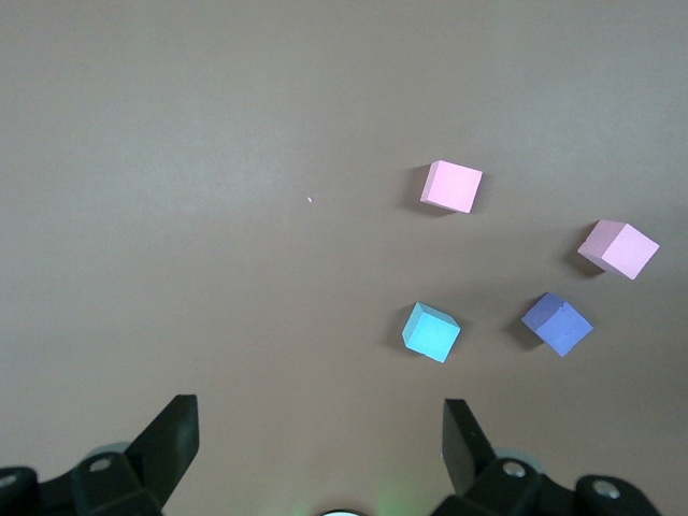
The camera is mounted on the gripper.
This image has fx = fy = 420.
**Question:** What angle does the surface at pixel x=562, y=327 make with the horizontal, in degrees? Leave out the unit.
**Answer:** 1

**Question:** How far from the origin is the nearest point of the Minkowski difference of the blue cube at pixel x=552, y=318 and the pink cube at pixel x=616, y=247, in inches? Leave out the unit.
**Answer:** 2.6

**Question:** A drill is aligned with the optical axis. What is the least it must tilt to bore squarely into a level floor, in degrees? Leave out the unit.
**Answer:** 9

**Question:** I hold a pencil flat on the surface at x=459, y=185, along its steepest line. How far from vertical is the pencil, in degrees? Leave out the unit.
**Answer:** 88

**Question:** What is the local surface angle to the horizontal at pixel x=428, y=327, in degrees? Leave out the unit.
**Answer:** 1

